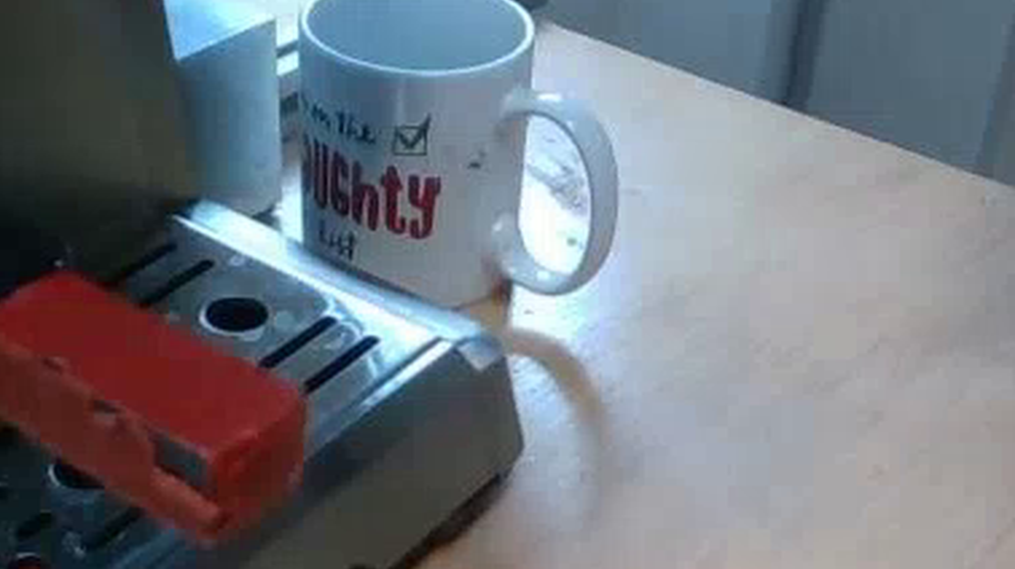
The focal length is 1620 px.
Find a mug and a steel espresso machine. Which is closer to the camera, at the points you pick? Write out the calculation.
Mug: pixel (420, 100), depth ≈ 52.7 cm
Steel espresso machine: pixel (1, 516), depth ≈ 39.7 cm
Depths: 39.7 < 52.7
Answer: steel espresso machine
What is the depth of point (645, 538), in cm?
49.0
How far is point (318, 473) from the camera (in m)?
0.420
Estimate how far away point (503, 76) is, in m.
0.534
